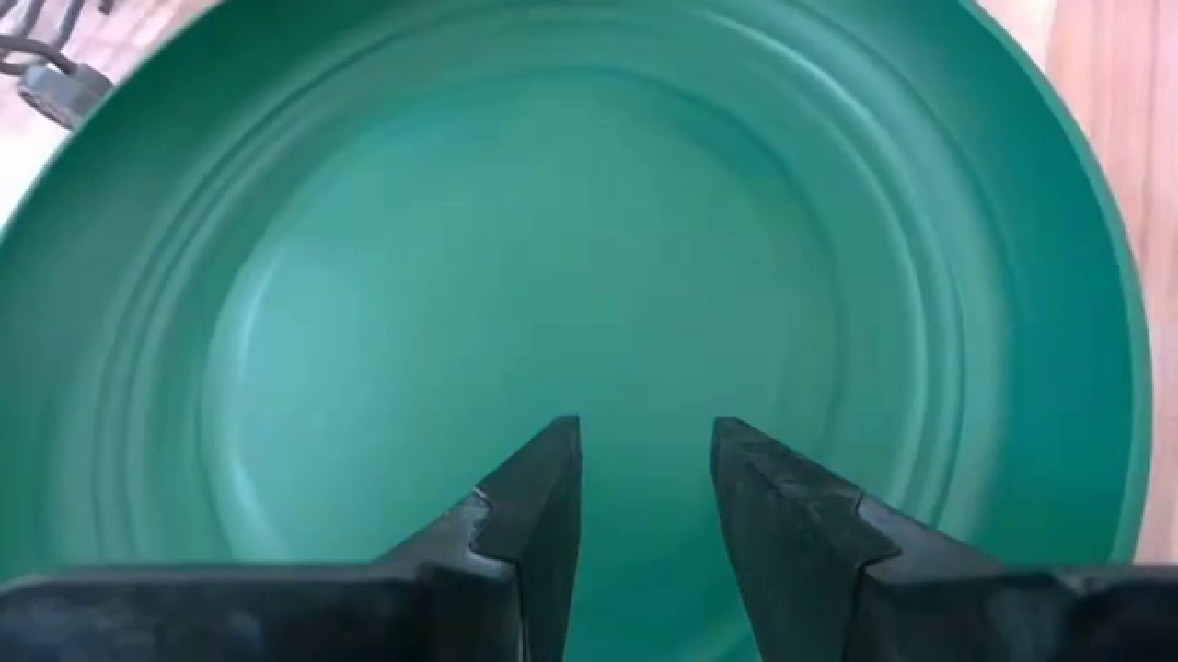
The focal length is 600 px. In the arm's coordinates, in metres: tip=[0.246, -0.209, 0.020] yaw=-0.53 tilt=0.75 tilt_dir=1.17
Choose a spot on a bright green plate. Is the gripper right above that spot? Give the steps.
Bright green plate: pixel (424, 223)
Going straight down, the gripper lands at: (653, 469)
Error right in the image ≈ -0.063 m
Error up in the image ≈ 0.072 m
Image right, in the arm's axes = (cos(yaw), sin(yaw)) = (cos(-0.53), sin(-0.53)) = (0.863, -0.506)
Image up, in the arm's axes = (-sin(yaw), cos(yaw)) = (0.506, 0.863)
Move = error right × image right + error up × image up = -0.063 × (0.863, -0.506) + 0.072 × (0.506, 0.863) = (-0.018, 0.094) m
New position = tip + move = (0.246, -0.209) + (-0.018, 0.094) = (0.228, -0.115) m
Distance to move = √((-0.018)² + 0.094²) = 0.096 m
Lined up (within 0.02 m)? 0.096 ≥ 0.02, so no
